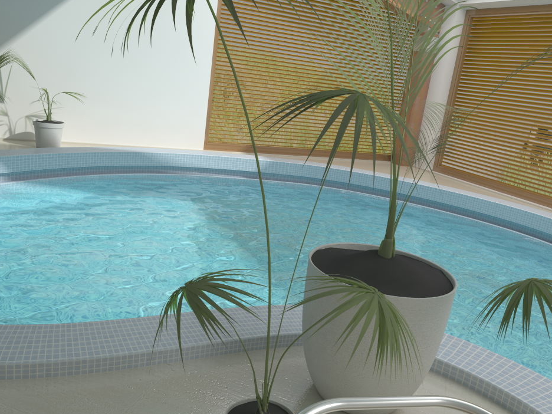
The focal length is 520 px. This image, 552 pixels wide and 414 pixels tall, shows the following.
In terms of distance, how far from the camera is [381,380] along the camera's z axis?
2149mm

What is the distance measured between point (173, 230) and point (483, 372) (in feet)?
11.4

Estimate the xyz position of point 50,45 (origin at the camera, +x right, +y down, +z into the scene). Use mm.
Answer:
(-3220, -2310, 7485)

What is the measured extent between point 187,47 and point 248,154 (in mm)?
2061

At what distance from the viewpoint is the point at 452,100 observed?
32.5 feet

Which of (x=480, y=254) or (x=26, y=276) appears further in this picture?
(x=480, y=254)

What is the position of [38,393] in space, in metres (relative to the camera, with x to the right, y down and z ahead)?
(-1.00, 0.78, 2.18)

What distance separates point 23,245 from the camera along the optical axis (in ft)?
14.5

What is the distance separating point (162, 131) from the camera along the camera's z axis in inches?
335

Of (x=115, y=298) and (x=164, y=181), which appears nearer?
(x=115, y=298)

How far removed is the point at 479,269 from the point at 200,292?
4532 millimetres

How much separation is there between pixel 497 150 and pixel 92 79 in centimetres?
1118

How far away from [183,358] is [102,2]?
6612 millimetres

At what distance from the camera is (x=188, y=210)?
6.15 m

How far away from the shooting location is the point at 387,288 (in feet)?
6.97

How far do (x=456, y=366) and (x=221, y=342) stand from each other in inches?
48.3

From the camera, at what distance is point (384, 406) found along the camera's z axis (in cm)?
118

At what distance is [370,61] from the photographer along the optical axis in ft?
6.35

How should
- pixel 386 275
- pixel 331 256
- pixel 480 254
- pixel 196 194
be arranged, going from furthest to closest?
pixel 196 194, pixel 480 254, pixel 331 256, pixel 386 275

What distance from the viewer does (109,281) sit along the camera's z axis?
3957mm

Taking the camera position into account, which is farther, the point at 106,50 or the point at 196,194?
the point at 106,50

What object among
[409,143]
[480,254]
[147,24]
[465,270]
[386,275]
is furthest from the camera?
[409,143]

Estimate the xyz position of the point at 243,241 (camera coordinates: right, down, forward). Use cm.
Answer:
(-33, 35, 532)
